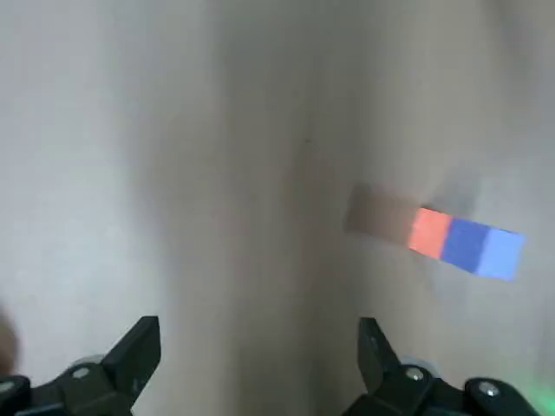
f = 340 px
- Does the purple foam cube block near [504, 244] lie left or right of the jaws?
A) left
B) right
- B) right
- Give the horizontal offset in the image from the fingertips to the orange block near [430, 225].
A) 218 mm to the left
B) 218 mm to the right
- B) 218 mm to the right
- what is distance of the orange block near [430, 225] to the camera
A) 475 mm
B) 1024 mm
- A) 475 mm
